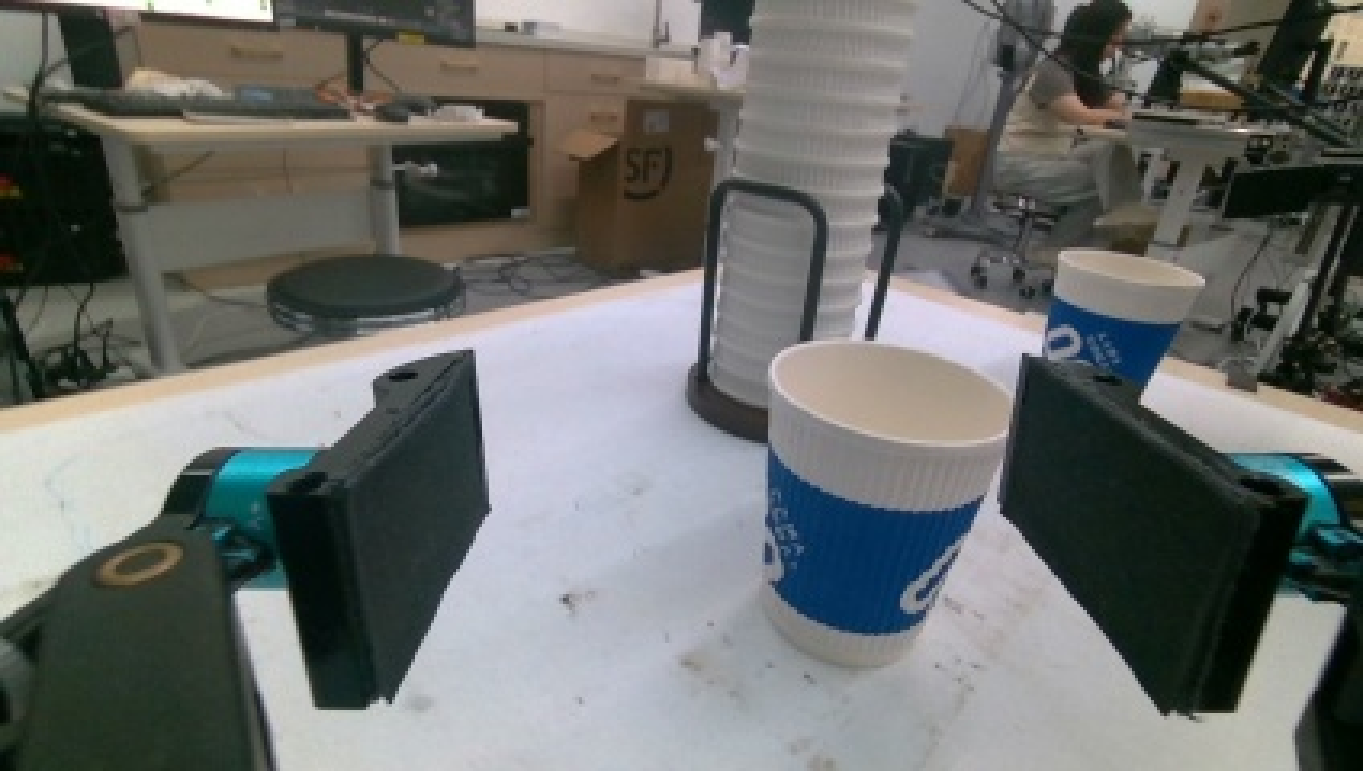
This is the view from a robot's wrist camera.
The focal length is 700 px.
Would the cup near (904, 412) be in the half of this photo touching the neighbouring image if the neighbour went on the right?
Answer: yes
If this photo were converted to a disparity image with closer points shown lighter, which would be darker, the round black stool near (368, 293) or the cup near (904, 412)?
Answer: the round black stool
Taking error as where the robot ended minus where it should be, in image x increasing rightward: if it should be at the cup near (904, 412) but ended at the round black stool near (368, 293), is the error positive or negative?
Answer: negative
Under the rule 'ignore the cup near (904, 412) unless it is the nearer of it and the round black stool near (368, 293) to the lens', is the cup near (904, 412) ignored?
Answer: no
Cropping away the lower part of the picture bit by bit, which of the round black stool near (368, 293) or the cup near (904, 412) is the last to remain?
Answer: the round black stool
